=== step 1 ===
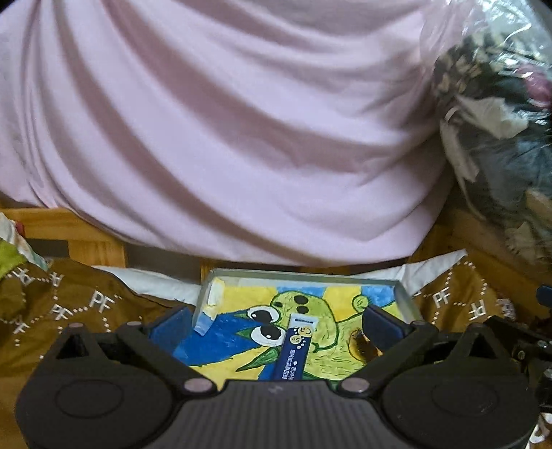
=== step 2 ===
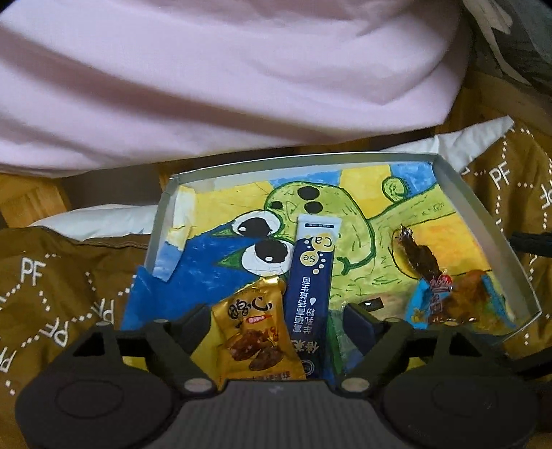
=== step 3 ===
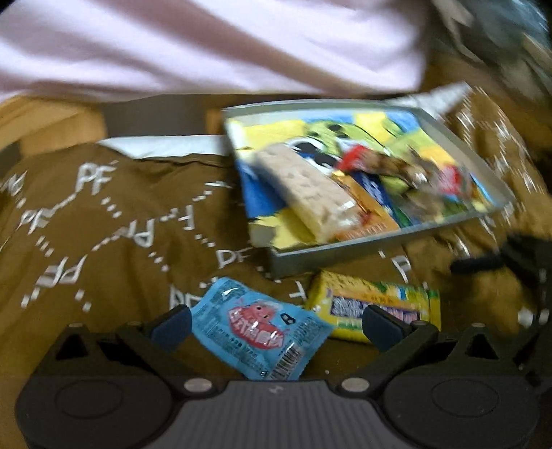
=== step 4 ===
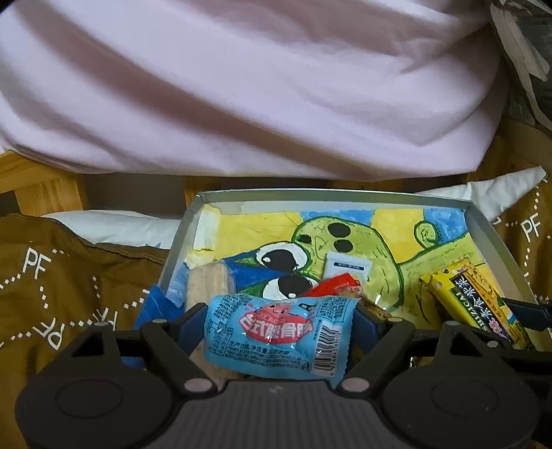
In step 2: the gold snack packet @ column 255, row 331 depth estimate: 190 mm.
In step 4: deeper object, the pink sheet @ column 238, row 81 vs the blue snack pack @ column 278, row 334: The pink sheet.
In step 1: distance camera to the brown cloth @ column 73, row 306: 288 mm.
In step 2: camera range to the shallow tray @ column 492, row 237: 222 mm.
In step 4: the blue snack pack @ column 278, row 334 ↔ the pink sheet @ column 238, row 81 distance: 229 mm.
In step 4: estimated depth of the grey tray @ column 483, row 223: 261 mm.
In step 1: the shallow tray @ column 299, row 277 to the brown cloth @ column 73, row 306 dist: 379 mm.
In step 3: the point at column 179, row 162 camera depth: 287 mm.
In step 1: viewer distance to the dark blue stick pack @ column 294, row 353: 336 mm.
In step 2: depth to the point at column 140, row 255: 266 mm.
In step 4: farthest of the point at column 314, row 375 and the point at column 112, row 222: The point at column 112, row 222.
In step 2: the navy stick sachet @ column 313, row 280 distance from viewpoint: 221 mm.
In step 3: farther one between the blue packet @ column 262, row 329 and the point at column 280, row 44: The point at column 280, row 44.
